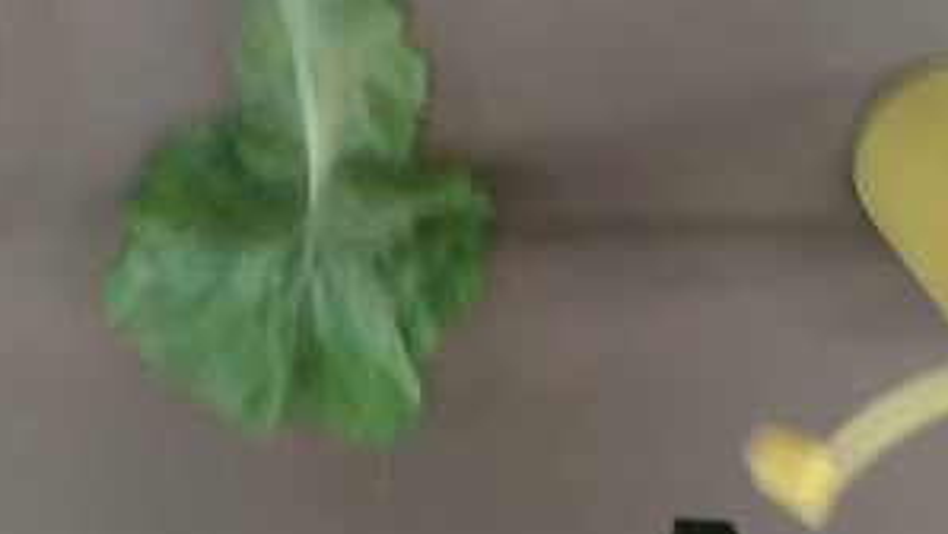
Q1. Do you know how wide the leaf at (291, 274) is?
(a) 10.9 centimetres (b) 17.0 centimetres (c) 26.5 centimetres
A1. a

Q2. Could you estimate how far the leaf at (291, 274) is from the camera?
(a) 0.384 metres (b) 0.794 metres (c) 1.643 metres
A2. a

